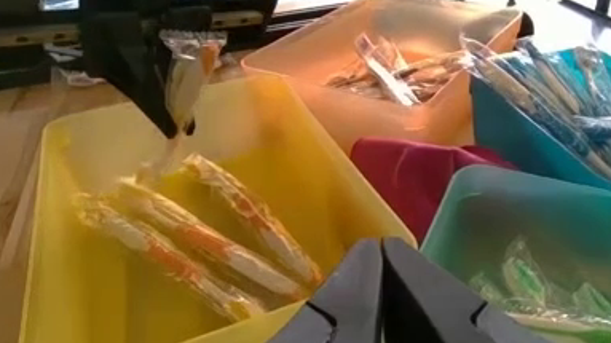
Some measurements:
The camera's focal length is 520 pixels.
Which is nearest the camera out of the spot at pixel (517, 270) and the spot at pixel (125, 112)?
Answer: In this photo, of the spot at pixel (517, 270) and the spot at pixel (125, 112), the one closer to the camera is the spot at pixel (517, 270).
How far does the camera sit from the spot at pixel (291, 114)?
Answer: The spot at pixel (291, 114) lies at roughly 42.0 cm from the camera.
Nearer to camera: the spot at pixel (235, 278), or the spot at pixel (423, 94)?
Answer: In this photo, of the spot at pixel (235, 278) and the spot at pixel (423, 94), the one closer to the camera is the spot at pixel (235, 278).
Camera-to-spot at pixel (278, 184) range?
Answer: The camera sees the spot at pixel (278, 184) at a depth of 42.5 cm.
